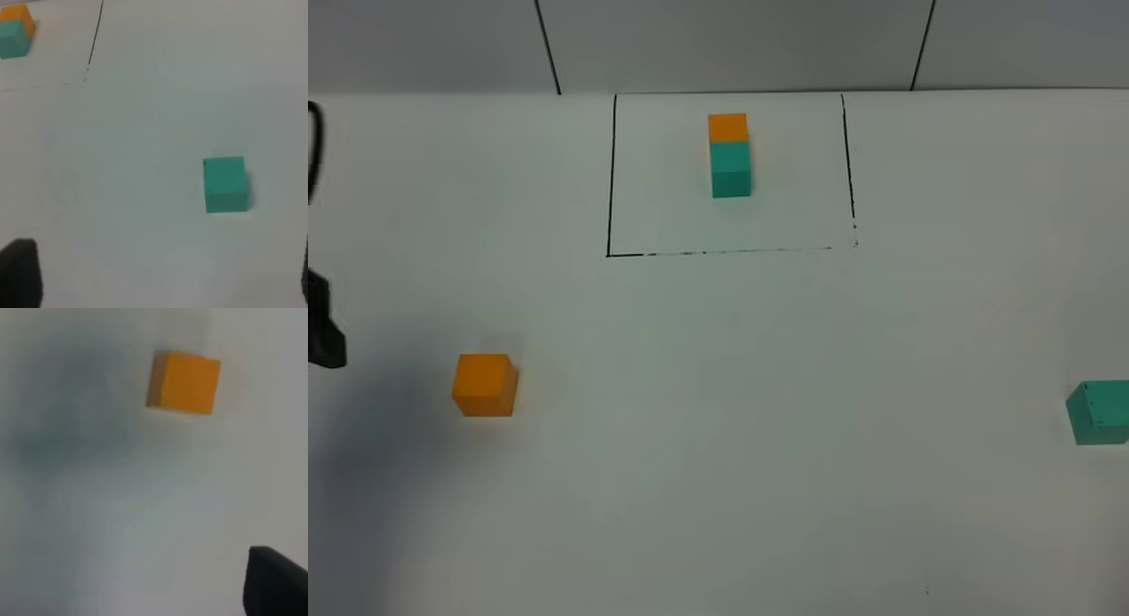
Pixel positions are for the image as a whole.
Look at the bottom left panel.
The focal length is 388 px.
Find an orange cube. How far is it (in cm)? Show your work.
Position in the image: (184, 381)
Opposite edges: (150, 377), (216, 388)
Size in the image = sqrt((216 - 150)**2 + (388 - 377)**2) = 67 px
Physical size ~ 5.4 cm
Distance from the camera = focal length * physical size / size in the image = 388 * 5.4 / 67 = 31.3 cm
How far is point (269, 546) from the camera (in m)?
0.354
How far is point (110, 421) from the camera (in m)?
0.323
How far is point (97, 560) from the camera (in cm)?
32.8
